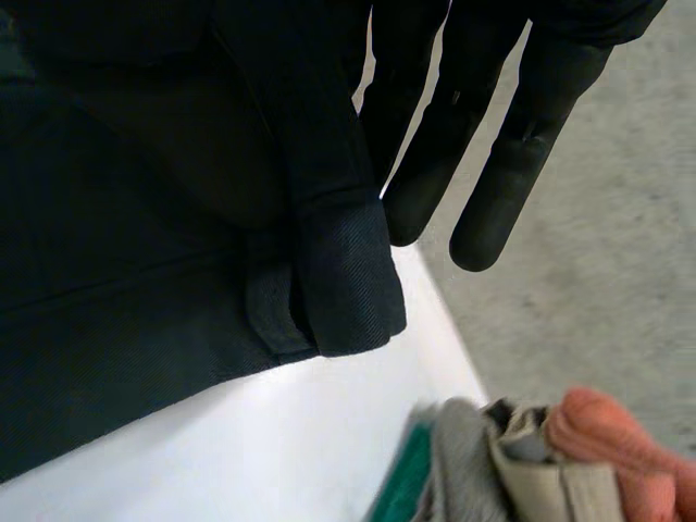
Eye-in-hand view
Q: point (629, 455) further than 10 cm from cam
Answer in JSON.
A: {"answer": true}
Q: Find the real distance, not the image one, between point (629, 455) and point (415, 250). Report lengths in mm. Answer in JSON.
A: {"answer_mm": 405}
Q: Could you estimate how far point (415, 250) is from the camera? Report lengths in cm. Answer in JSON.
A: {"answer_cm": 61.3}
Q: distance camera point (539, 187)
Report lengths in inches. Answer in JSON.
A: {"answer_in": 21.4}
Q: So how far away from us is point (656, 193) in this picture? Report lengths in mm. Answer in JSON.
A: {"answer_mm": 493}
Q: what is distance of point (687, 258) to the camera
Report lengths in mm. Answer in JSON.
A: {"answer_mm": 491}
